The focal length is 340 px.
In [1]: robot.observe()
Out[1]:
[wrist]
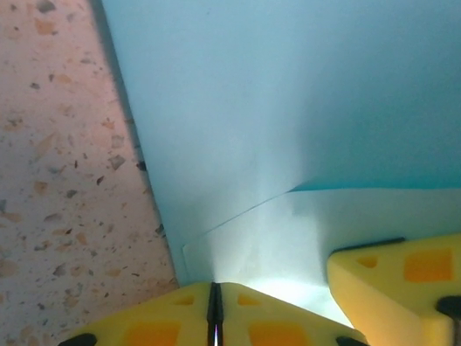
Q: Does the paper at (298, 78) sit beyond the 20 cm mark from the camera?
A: no
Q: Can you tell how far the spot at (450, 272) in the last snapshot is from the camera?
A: Roughly 7.4 cm from the viewpoint.
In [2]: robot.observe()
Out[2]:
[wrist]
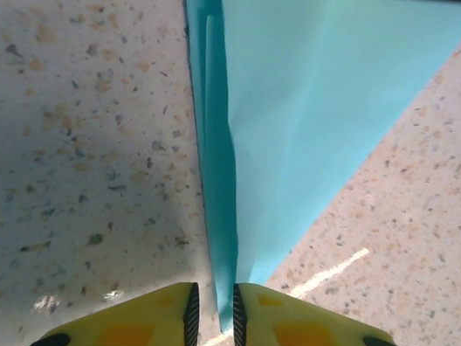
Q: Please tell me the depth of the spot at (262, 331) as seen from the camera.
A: Maybe 6.4 cm.
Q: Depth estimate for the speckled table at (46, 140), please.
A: About 7.8 cm from the camera.
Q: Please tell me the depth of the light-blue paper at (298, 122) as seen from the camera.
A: Approximately 10.4 cm.
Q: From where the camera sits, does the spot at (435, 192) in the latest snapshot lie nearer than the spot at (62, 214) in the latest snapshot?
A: no
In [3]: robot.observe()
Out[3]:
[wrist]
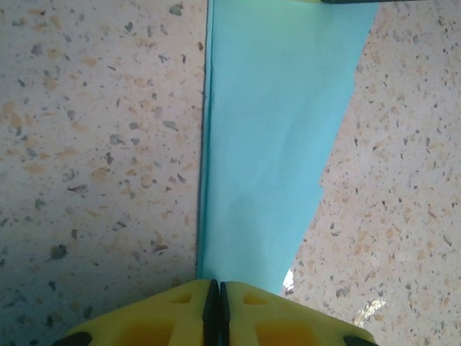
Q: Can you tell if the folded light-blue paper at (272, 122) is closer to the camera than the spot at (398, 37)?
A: yes
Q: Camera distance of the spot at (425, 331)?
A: Roughly 13.2 cm from the viewpoint.
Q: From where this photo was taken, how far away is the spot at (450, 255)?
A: Around 14.0 cm.
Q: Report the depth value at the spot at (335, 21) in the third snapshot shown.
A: Approximately 11.7 cm.
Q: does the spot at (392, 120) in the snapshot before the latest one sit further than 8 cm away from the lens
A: yes
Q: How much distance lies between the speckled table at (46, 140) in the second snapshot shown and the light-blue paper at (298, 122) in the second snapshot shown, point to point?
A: Straight line: 7.0 cm.
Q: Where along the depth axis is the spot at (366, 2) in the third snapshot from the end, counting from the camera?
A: Depth: 9.1 cm.
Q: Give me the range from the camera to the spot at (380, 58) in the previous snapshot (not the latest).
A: 10.8 cm from the camera.
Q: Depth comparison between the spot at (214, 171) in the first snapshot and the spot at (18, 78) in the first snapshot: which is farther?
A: The spot at (214, 171) in the first snapshot is deeper.
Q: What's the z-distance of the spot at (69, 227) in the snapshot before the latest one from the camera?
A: 8.6 cm from the camera.
